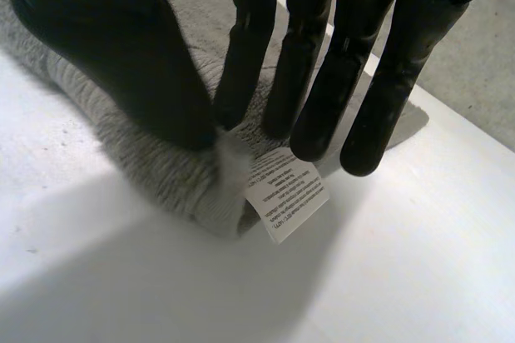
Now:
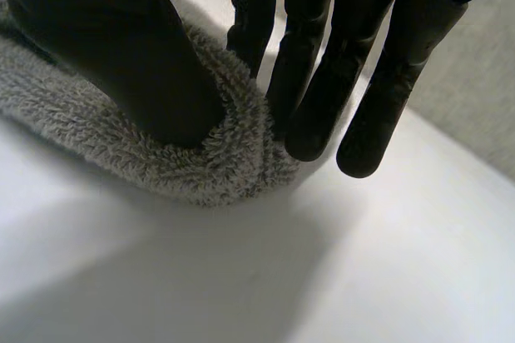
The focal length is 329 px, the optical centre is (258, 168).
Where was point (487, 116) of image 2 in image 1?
[466, 69]
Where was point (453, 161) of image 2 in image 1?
[429, 115]
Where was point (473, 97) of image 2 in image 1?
[452, 49]
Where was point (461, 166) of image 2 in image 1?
[437, 119]
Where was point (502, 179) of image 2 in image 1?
[478, 132]
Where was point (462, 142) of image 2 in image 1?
[440, 97]
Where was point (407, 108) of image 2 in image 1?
hidden
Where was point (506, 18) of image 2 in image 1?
out of view
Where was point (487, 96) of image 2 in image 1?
[466, 48]
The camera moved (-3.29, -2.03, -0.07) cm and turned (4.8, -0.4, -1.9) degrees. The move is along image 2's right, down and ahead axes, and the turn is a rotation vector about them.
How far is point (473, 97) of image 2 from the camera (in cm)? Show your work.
In image 1: (452, 49)
Lens distortion: small
With the camera's turn undone = (452, 49) rotated by (-4.8, 0.4, 1.9) degrees = (453, 85)
Shift in x = 453 - 473 = -20 px
Pixels from centre = 453 - 258 = 195 px
Depth = (focal length * move right - pixels from centre * move ahead) / shift = (329 * (-3.29) - 195 * (-0.07)) / (-20) = (-1082.41 - (-13.65)) / (-20) = -1068.76 / (-20) = 53.4 cm
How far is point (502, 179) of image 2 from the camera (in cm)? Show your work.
In image 1: (478, 132)
Lens distortion: small
With the camera's turn undone = (478, 132) rotated by (-4.8, 0.4, 1.9) degrees = (481, 167)
Shift in x = 481 - 502 = -21 px
Pixels from centre = 481 - 258 = 223 px
Depth = (focal length * move right - pixels from centre * move ahead) / shift = (329 * (-3.29) - 223 * (-0.07)) / (-21) = (-1082.41 - (-15.61)) / (-21) = -1066.8 / (-21) = 50.8 cm
